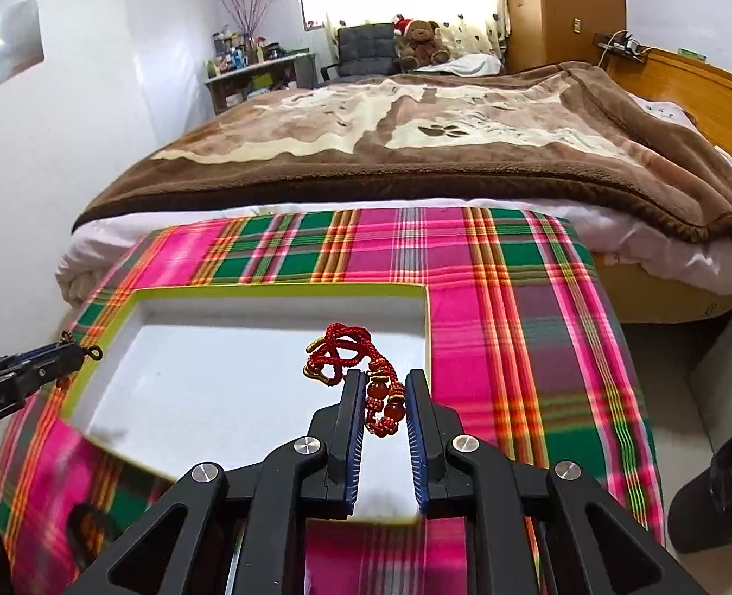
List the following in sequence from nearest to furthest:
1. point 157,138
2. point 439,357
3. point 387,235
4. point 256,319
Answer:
point 439,357
point 256,319
point 387,235
point 157,138

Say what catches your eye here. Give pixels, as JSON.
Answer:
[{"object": "red knotted cord bracelet", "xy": [342, 354]}]

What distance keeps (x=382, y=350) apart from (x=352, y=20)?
2631 mm

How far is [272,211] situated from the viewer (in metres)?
0.498

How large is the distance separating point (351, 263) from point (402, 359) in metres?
0.116

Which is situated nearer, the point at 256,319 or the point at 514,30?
the point at 256,319

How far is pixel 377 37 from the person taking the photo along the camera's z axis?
1.809 metres

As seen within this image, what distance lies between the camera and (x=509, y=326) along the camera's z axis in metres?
0.224

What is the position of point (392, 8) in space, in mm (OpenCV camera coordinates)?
(160, -2091, 1744)

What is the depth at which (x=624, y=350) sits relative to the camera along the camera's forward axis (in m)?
0.188

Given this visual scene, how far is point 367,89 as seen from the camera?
4.152ft

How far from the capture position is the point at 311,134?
79.7cm

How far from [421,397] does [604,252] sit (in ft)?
1.658

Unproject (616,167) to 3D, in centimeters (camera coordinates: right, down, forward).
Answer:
(40.1, -21.2, 39.8)

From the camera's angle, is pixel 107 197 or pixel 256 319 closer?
pixel 256 319

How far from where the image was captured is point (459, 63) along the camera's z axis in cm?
179.4

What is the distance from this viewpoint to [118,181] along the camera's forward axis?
2.236ft

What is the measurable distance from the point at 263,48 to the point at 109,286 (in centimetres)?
249.7
